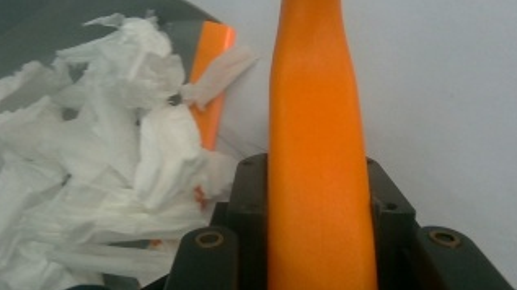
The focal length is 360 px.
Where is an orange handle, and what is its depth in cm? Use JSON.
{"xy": [320, 248], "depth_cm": 7.5}
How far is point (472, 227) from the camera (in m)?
0.143
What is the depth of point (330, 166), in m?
0.083
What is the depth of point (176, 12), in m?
0.198
